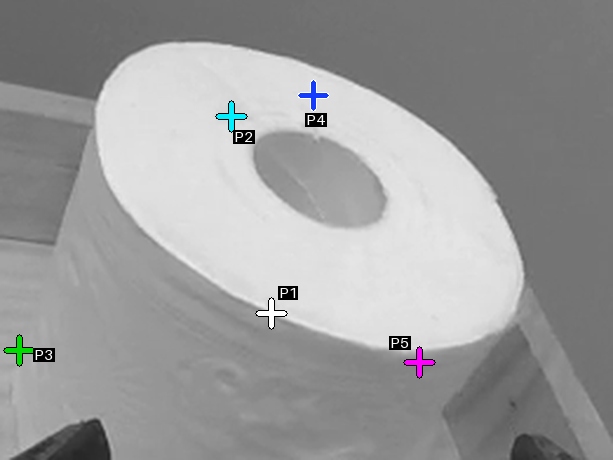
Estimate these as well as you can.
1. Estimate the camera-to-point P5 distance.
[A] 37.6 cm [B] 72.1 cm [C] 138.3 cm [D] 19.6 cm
D
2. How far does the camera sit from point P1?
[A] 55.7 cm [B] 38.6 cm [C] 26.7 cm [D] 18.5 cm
D
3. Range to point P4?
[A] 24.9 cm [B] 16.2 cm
A
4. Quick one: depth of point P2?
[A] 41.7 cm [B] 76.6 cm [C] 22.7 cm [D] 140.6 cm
C
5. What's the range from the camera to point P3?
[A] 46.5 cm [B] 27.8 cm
B
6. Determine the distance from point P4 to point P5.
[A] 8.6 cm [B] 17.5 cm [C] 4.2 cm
A
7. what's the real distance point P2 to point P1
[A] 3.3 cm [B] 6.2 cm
B
